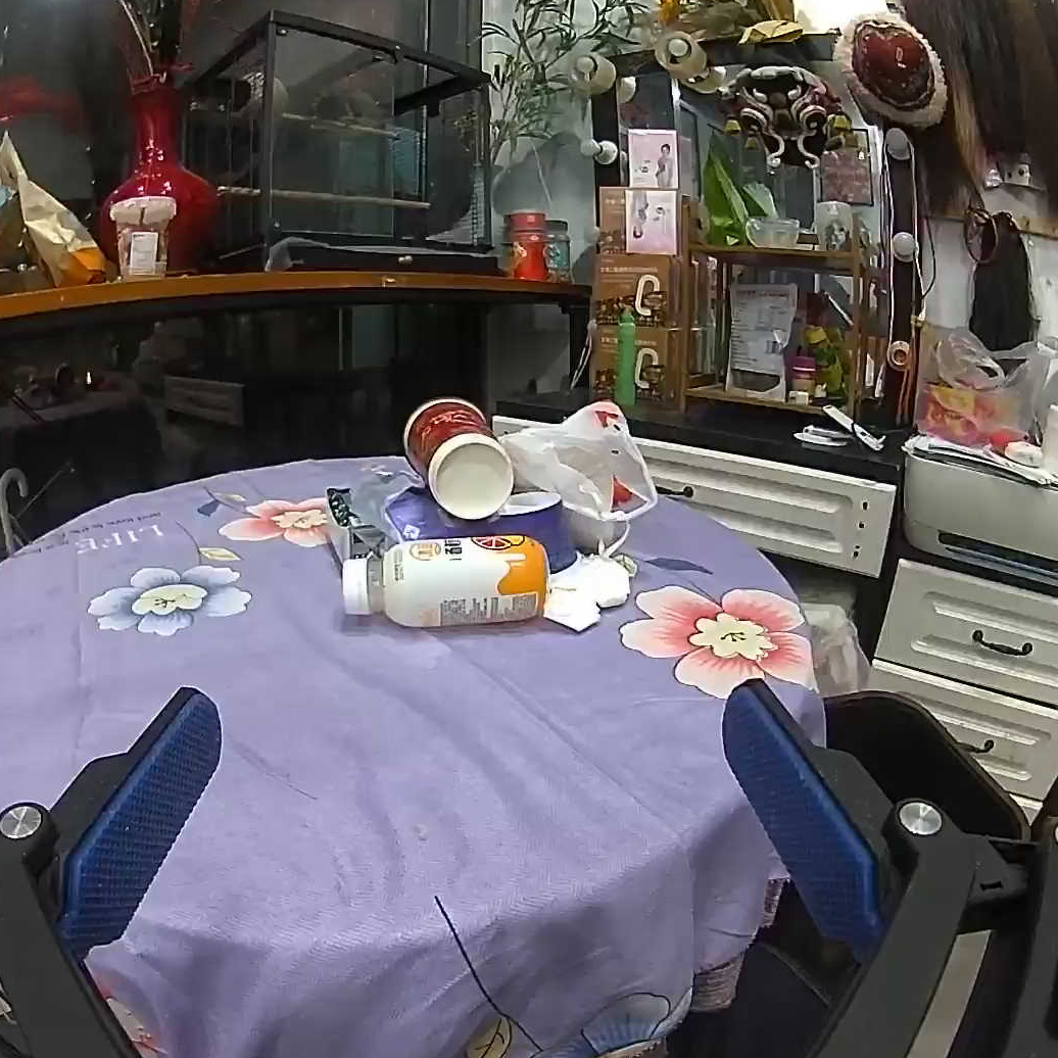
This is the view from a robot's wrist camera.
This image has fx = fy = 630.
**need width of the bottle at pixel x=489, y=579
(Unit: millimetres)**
59mm.

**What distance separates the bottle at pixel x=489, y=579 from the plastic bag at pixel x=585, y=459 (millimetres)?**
149mm.

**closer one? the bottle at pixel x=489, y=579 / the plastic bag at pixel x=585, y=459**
The bottle.

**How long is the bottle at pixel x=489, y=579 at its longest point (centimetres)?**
14.0cm.

